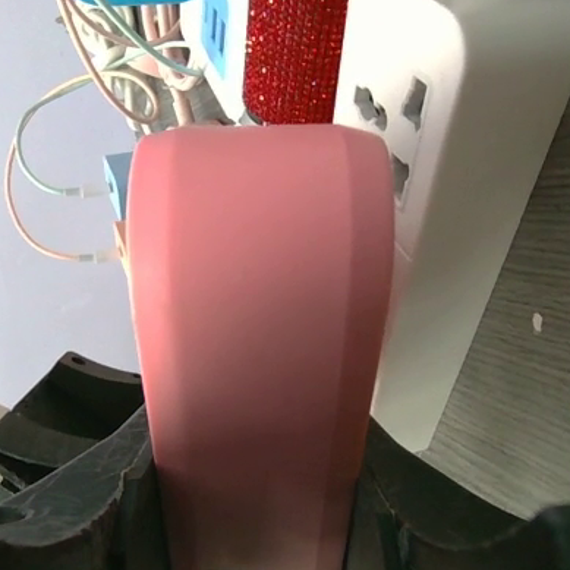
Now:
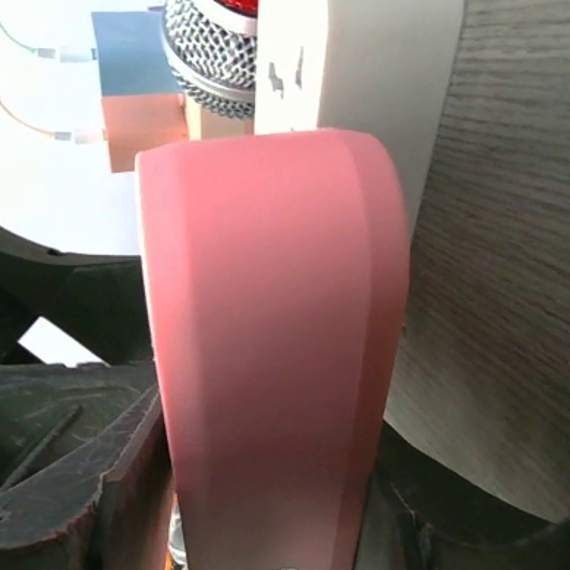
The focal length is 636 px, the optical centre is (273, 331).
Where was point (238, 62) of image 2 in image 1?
hidden
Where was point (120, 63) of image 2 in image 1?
hidden
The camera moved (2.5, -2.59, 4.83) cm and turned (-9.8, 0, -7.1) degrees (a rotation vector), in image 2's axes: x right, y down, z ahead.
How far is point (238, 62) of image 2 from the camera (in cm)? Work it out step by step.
In image 1: hidden, so can't triangulate
Depth ≈ 19.2 cm
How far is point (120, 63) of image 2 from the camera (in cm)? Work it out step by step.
In image 1: hidden, so can't triangulate
Depth ≈ 29.0 cm
